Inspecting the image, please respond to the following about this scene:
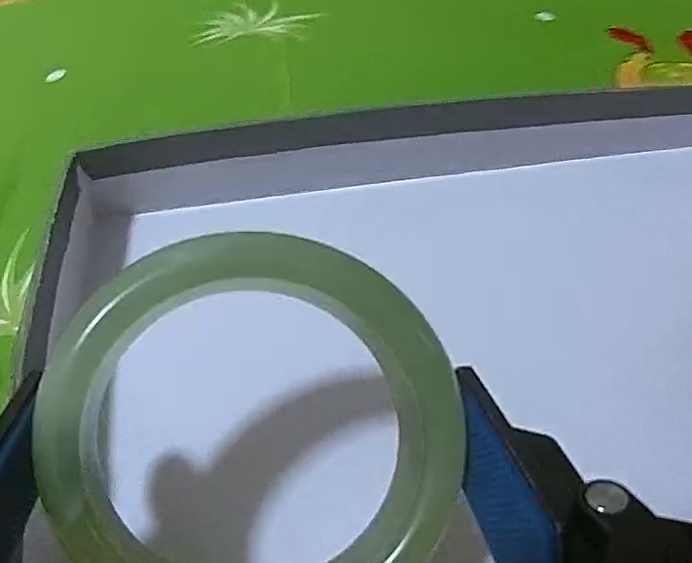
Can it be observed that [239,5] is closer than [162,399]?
No

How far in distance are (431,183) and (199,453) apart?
0.122 meters

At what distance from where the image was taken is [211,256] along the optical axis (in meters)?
0.100

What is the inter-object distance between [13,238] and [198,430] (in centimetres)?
10.9

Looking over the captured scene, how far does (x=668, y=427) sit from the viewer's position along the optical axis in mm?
151

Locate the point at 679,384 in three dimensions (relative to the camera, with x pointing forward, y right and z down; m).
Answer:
(0.159, 0.101, 0.032)

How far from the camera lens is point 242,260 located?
0.101 m

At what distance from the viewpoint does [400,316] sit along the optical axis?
104mm

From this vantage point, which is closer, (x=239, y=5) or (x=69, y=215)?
(x=69, y=215)

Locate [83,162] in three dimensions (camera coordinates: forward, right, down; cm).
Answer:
(17.9, -8.5, -3.8)

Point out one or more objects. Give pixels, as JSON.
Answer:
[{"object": "green bangle", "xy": [250, 442]}]

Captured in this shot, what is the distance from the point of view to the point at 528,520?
0.260ft

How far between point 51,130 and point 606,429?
246mm

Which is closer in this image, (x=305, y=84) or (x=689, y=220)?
(x=689, y=220)

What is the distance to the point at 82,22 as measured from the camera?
30.9 cm

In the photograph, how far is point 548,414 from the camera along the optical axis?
6.12 inches

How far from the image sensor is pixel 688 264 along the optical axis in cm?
18.8
